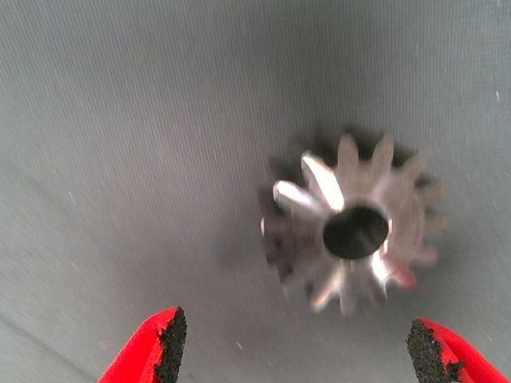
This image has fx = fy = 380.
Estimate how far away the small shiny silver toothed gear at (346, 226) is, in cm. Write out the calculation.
Physical size ≈ 4.9 cm
Edges: (275, 263), (433, 181)
Apparent size = √((433 - 275)² + (263 - 181)²) = 178 px
Distance from the camera = focal length · physical size / apparent size = 380 · 4.9 / 178 = 10.5 cm
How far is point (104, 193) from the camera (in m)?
0.097
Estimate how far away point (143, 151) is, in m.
0.094
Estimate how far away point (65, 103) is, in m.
0.088
